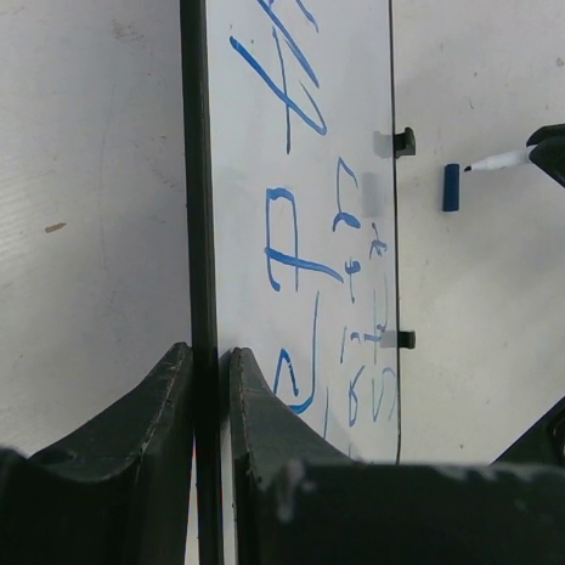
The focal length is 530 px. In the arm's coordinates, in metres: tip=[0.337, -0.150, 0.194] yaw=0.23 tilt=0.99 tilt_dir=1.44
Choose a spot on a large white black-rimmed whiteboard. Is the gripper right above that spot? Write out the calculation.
Large white black-rimmed whiteboard: at (350, 73)
Spot straight below the gripper: (76, 327)
Gap right in the picture ≈ 0.128 m
Gap up in the picture ≈ 0.143 m
Picture right, in the arm's axes = (cos(yaw), sin(yaw)) = (cos(0.23), sin(0.23)) = (0.974, 0.228)
Picture up, in the arm's axes = (-sin(yaw), cos(yaw)) = (-0.228, 0.974)
Move = gap right · picture right + gap up · picture up = 0.128 · (0.974, 0.228) + 0.143 · (-0.228, 0.974) = (0.092, 0.168) m
Goal = tip + move = (0.337, -0.150) + (0.092, 0.168) = (0.429, 0.018) m
Length of the move = √(0.092² + 0.168²) = 0.192 m
Lined up (within 0.02 m)? 0.192 ≥ 0.02, so no
